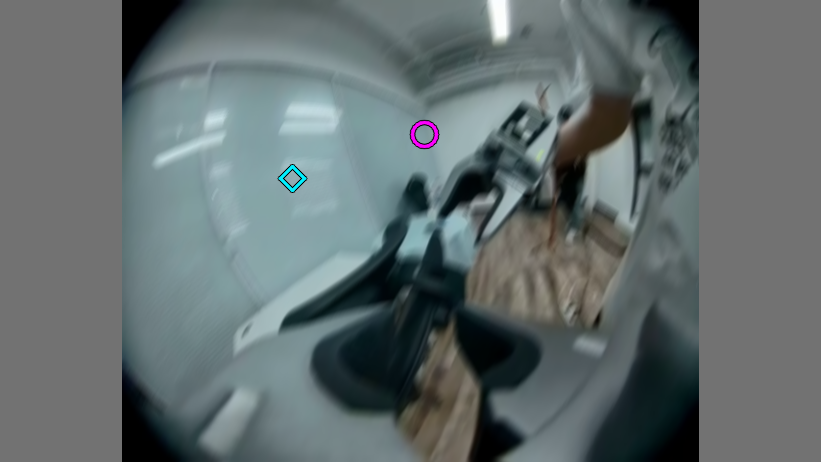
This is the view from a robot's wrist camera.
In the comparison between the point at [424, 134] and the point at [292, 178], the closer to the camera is the point at [292, 178].
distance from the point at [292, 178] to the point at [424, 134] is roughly 272.3 cm
